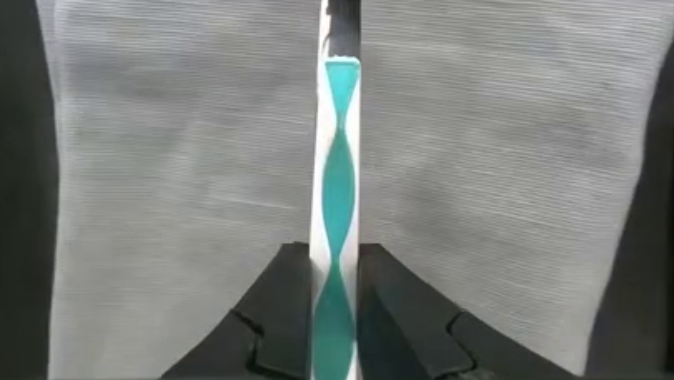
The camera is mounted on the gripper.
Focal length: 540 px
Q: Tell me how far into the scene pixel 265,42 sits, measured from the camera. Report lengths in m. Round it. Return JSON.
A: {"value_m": 0.11}
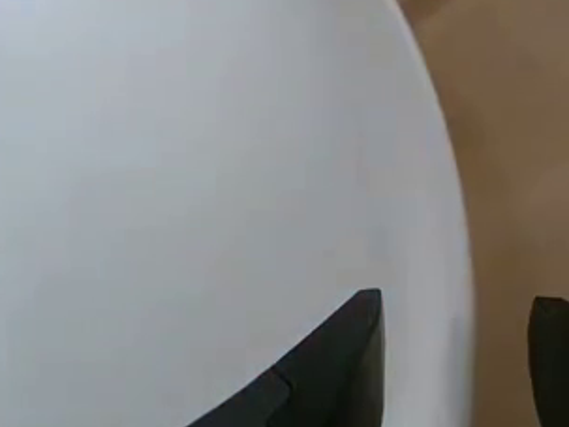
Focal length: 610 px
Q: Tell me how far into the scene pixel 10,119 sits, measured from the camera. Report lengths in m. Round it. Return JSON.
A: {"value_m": 0.20}
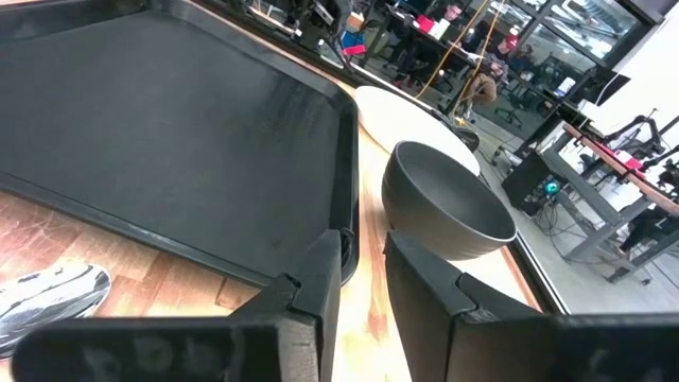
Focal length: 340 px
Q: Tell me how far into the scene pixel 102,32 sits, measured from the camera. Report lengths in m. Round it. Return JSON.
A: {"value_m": 0.39}
